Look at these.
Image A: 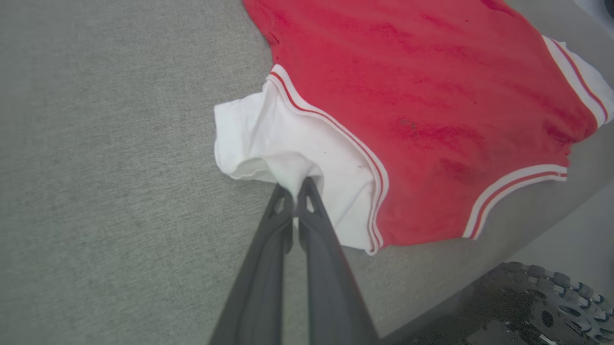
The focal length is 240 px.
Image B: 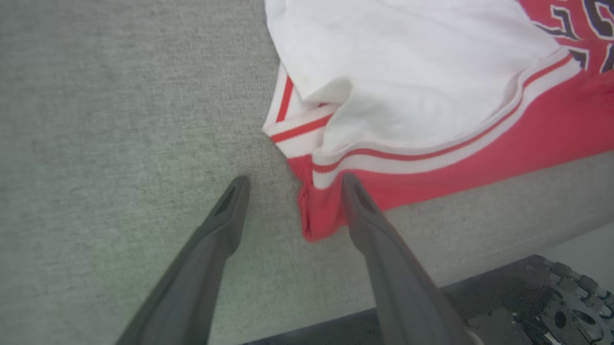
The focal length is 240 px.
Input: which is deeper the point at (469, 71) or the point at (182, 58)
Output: point at (469, 71)
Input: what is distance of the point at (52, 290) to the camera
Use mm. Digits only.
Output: 87
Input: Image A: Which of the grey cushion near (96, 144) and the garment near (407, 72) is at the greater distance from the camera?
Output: garment
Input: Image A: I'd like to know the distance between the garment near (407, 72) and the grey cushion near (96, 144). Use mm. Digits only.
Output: 258
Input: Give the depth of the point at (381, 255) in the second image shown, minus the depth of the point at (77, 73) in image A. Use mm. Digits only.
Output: -104
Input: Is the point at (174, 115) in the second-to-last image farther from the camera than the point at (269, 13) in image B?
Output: Yes
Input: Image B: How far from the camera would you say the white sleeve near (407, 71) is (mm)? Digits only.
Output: 118
